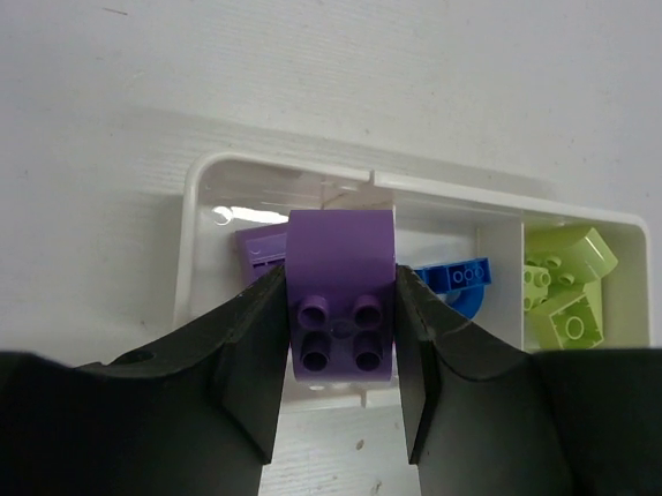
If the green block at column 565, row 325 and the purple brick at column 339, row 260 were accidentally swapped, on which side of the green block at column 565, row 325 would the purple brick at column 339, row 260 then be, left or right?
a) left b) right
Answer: b
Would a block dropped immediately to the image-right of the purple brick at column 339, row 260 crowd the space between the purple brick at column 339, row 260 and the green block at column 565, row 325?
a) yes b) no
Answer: a
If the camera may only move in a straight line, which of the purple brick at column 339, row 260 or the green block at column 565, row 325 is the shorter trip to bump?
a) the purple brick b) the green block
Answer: a
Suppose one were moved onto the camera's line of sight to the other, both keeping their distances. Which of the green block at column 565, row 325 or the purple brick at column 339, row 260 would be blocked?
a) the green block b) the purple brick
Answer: a
